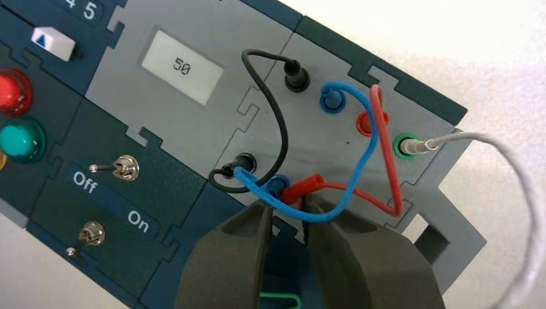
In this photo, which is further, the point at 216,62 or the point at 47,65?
the point at 47,65

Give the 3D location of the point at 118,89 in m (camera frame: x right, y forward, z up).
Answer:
(-0.101, 0.180, 0.042)

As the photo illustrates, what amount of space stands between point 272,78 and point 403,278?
0.405ft

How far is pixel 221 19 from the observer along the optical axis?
6.45 inches

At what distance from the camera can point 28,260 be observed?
0.781ft

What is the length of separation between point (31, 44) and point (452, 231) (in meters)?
0.297

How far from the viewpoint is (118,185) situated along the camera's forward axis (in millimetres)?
186

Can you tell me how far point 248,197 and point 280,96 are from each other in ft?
0.212

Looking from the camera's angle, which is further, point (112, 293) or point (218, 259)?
point (112, 293)

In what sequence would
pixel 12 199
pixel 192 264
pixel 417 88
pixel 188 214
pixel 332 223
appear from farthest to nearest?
pixel 12 199
pixel 188 214
pixel 417 88
pixel 332 223
pixel 192 264

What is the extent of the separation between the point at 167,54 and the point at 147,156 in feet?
0.221

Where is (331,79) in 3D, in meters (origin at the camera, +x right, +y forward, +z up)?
(0.034, 0.155, 0.042)

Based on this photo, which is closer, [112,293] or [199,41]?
[199,41]

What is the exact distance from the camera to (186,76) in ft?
0.562

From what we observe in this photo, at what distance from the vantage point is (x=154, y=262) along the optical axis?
187mm

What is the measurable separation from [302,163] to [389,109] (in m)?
0.058

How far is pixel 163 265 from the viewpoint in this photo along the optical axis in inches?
7.30

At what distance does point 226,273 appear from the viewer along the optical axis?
0.070 meters

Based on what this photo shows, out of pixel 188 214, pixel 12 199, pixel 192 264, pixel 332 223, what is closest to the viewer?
pixel 192 264

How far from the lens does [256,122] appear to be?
166 mm

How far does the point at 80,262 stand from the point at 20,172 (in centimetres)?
8.0

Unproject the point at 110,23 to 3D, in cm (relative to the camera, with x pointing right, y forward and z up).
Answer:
(-10.5, 17.7, 8.5)

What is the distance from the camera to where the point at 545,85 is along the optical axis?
194mm
